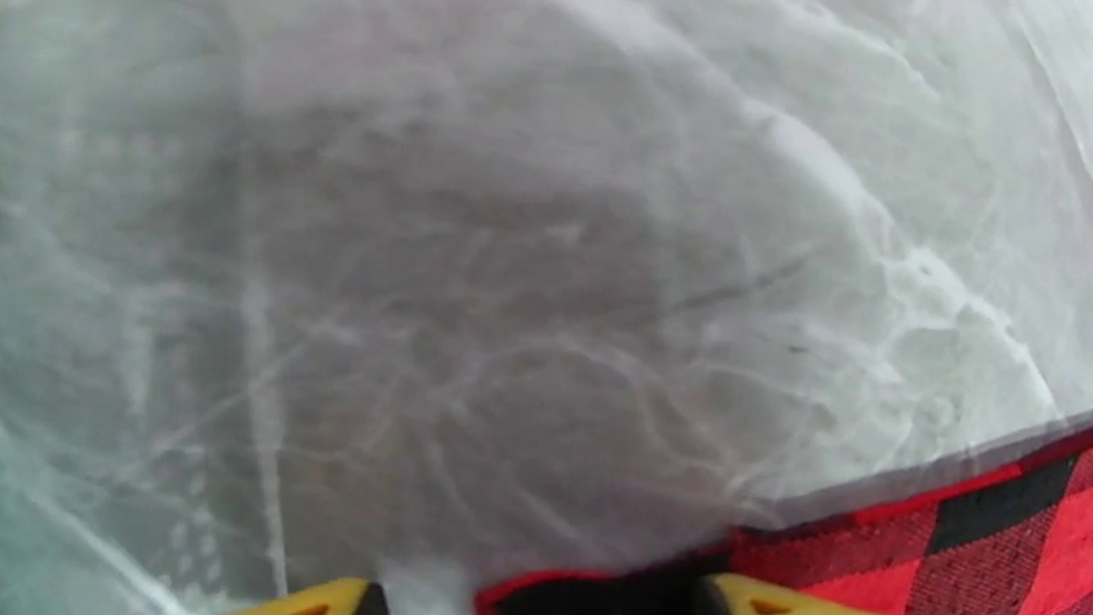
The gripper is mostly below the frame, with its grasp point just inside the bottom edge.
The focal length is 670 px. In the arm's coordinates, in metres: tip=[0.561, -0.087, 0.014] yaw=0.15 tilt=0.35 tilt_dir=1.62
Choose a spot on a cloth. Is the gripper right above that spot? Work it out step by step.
Cloth: at (1045, 562)
Going straight down, the gripper lands at: (558, 589)
Gap right in the image ≈ 0.108 m
Gap up in the image ≈ -0.014 m, ignoring height (the point only appears above the landing spot because of the viewpoint)
Image right, in the arm's axes = (cos(yaw), sin(yaw)) = (cos(0.15), sin(0.15)) = (0.989, 0.149)
Image up, in the arm's axes = (-sin(yaw), cos(yaw)) = (-0.149, 0.989)
Move = gap right × image right + gap up × image up = 0.108 × (0.989, 0.149) + (-0.014) × (-0.149, 0.989) = (0.109, 0.002) m
New position = tip + move = (0.561, -0.087) + (0.109, 0.002) = (0.670, -0.085) m
Length of the move = √(0.109² + 0.002²) = 0.109 m
Lined up (within 0.02 m)? 0.109 ≥ 0.02, so no
